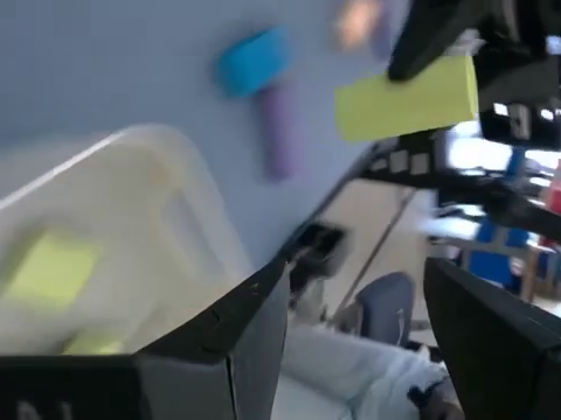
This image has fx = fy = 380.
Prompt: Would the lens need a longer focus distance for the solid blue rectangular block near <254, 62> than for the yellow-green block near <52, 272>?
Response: yes

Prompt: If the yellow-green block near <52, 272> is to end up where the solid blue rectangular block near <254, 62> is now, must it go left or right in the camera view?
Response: right

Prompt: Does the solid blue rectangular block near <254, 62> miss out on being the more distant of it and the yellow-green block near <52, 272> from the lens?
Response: no

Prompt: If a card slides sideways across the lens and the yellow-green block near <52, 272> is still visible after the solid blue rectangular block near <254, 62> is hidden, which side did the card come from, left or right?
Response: right

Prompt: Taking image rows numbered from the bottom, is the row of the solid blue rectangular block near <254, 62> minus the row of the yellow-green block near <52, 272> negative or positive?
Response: positive

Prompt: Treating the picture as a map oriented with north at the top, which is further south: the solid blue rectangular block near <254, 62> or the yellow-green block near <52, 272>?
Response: the yellow-green block

